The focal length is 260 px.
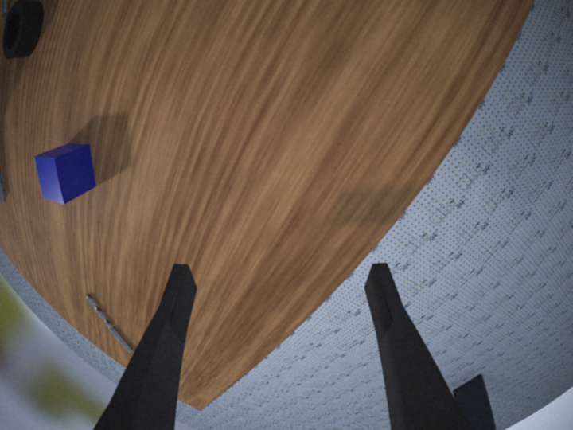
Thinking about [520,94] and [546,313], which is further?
[546,313]

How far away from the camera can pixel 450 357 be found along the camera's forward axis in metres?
1.173

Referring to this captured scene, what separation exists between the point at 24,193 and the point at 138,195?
190 mm

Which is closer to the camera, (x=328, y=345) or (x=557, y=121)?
(x=557, y=121)

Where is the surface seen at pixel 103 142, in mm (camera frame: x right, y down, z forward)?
(-111, -44, 128)

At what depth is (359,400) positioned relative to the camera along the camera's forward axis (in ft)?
4.997

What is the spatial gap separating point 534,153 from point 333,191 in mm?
1074

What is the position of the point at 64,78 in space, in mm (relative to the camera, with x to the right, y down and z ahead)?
(-149, -91, 112)

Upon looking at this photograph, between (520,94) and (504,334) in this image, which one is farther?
(504,334)

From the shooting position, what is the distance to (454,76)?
0.082m

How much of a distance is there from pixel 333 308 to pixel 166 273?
107.9 centimetres

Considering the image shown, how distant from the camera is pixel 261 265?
143 millimetres

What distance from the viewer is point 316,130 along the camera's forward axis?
0.106m

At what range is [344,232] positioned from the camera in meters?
0.124

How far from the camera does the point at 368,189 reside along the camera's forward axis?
0.369 ft

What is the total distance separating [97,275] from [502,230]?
1214 mm

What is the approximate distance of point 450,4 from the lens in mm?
68
